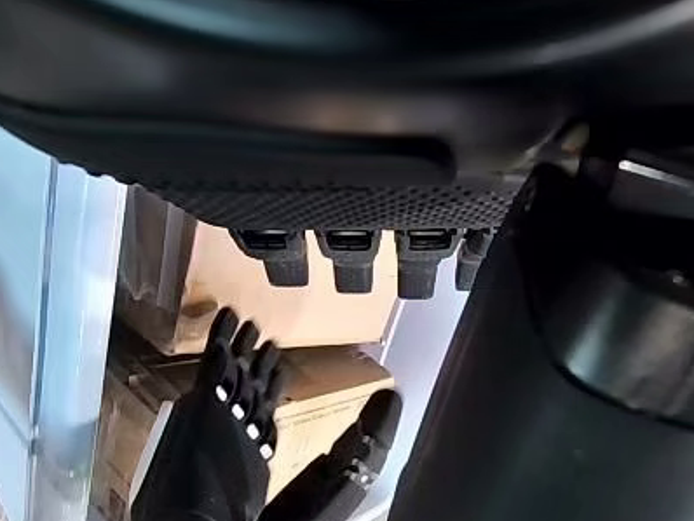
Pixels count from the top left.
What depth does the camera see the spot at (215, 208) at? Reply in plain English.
In this image, the depth of the spot at (215, 208) is roughly 0.096 meters.
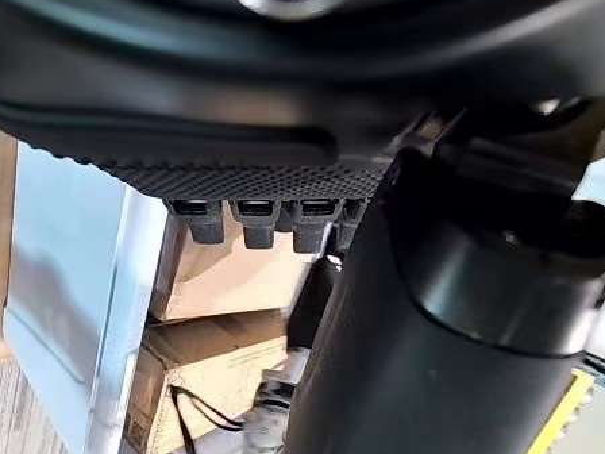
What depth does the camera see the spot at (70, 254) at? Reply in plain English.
In this image, the depth of the spot at (70, 254) is roughly 0.433 meters.
